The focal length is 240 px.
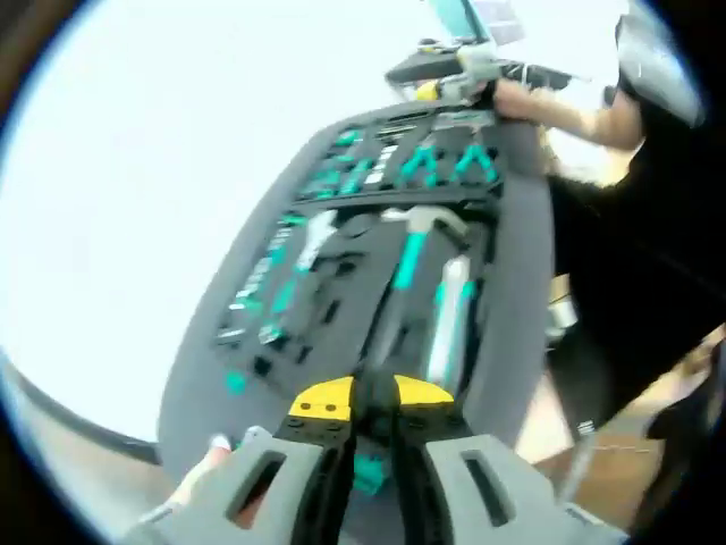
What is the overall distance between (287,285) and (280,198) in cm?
30.5

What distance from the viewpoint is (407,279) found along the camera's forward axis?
0.231 meters

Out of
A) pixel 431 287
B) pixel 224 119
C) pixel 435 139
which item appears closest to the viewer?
pixel 431 287

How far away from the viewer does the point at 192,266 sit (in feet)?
1.647

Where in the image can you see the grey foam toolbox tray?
[516, 284]

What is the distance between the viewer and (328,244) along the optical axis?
0.310 meters

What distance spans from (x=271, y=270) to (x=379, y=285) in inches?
7.33

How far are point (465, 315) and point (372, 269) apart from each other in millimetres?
109

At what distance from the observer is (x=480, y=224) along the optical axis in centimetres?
22.6

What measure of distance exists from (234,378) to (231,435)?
9.5 cm

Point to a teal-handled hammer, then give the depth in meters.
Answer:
(412,257), 0.243 meters

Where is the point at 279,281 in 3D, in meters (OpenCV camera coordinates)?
(-0.123, 0.012, 0.319)

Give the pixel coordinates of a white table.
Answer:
(136, 204)

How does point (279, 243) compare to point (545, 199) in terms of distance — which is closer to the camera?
point (545, 199)

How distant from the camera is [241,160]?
56.1 centimetres

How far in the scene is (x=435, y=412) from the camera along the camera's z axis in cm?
7.3

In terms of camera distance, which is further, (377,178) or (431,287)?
(377,178)

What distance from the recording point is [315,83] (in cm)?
69.6

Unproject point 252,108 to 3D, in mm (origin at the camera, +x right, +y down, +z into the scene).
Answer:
(-346, -489, 534)

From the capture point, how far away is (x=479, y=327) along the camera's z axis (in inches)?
6.98
